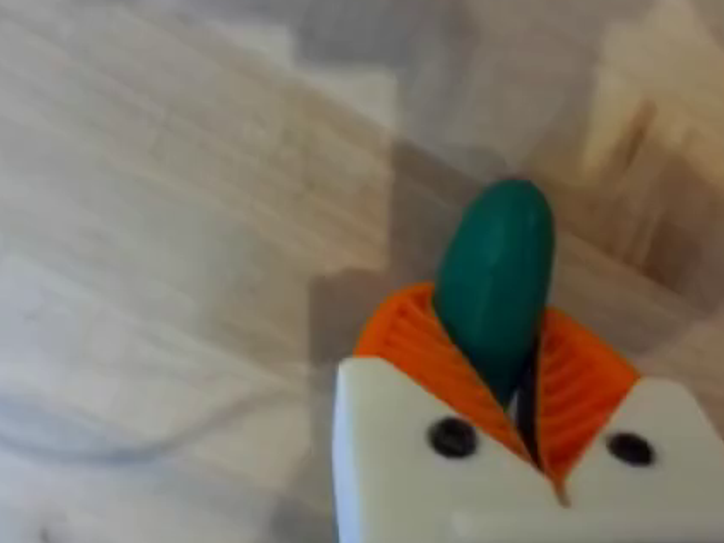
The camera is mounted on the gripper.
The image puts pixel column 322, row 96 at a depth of 18.3 cm.
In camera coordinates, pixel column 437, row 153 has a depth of 19.2 cm.
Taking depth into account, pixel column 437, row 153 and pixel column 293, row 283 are 6.1 cm apart.
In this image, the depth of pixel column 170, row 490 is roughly 22.8 cm.
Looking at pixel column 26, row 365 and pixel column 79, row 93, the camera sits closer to pixel column 79, row 93.
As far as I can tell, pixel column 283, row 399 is 21.8 cm from the camera.
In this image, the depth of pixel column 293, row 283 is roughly 20.3 cm.
